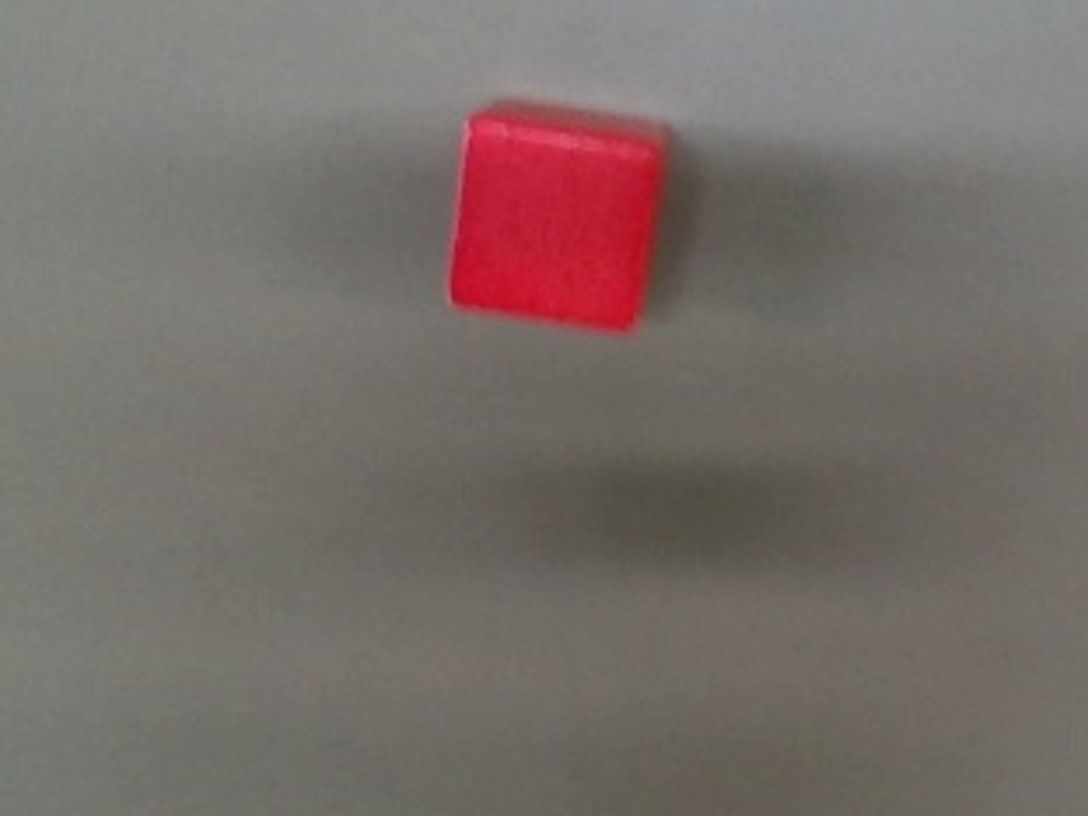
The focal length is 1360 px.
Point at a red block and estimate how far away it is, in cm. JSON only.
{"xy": [557, 197], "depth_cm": 33.3}
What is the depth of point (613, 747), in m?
0.416
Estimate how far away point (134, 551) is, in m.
0.405
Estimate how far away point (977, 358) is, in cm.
38.1
